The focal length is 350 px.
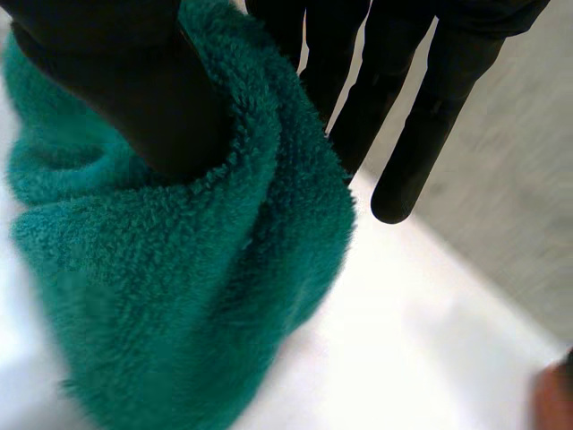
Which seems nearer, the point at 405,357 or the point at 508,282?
the point at 405,357

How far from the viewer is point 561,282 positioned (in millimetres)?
589

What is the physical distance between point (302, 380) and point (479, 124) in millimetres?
570

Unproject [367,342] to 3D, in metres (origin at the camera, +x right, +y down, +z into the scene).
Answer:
(0.072, 0.112, 0.303)

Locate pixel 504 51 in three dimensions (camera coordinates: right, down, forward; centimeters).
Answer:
(36.7, -26.7, 58.0)

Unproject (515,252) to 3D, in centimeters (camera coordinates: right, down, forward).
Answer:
(40.9, 7.1, 61.7)

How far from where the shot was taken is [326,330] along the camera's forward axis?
285mm

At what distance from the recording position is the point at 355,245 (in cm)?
44.2

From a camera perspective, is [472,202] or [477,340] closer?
[477,340]

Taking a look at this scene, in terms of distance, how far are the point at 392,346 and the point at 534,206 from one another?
445mm

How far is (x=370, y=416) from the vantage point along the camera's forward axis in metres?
0.242

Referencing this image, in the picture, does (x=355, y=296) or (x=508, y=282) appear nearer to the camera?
(x=355, y=296)

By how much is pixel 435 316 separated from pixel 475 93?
414mm

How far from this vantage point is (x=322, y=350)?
0.265 m

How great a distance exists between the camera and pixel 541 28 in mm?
552

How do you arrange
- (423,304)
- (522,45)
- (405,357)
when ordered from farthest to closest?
(522,45), (423,304), (405,357)

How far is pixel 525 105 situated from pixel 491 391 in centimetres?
46.4

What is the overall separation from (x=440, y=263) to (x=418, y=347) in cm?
27.2

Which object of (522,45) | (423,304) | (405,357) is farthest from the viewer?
(522,45)

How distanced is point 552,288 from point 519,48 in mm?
404

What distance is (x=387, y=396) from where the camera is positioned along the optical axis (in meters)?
0.267

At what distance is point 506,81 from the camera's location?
58.6cm

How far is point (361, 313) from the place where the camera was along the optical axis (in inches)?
13.08
